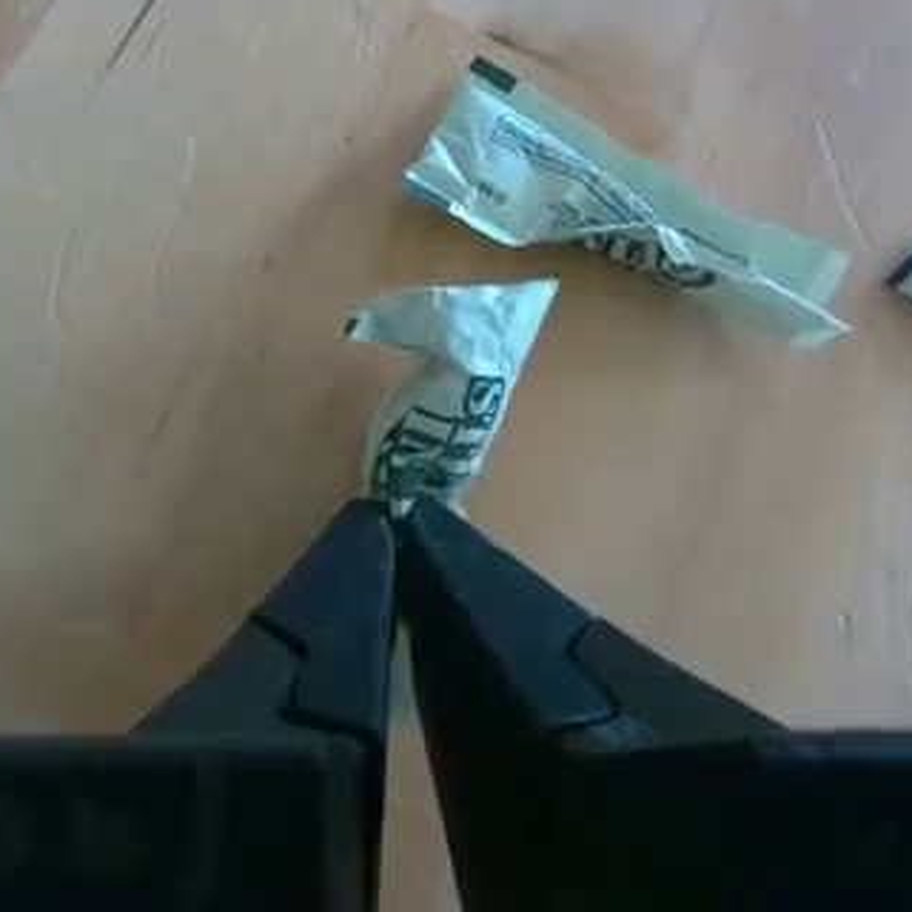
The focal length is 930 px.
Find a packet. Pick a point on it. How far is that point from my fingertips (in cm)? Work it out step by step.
Where the fingertips would meet: pixel (420, 552), depth ≈ 10.9 cm
Packet: pixel (443, 400), depth ≈ 10.9 cm
Ahead = object depth - fingertip depth = 10.9 - 10.9 = 0.0 cm
Right of the fingertips ≈ 0.3 cm
Down from the fingertips ≈ -1.8 cm
Distance = √(ahead² + right² + down²) = √(0.0² + 0.3² + (-1.8)²) = 1.8 cm
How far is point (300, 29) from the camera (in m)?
0.135
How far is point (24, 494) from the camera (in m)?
0.107
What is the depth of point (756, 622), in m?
0.122
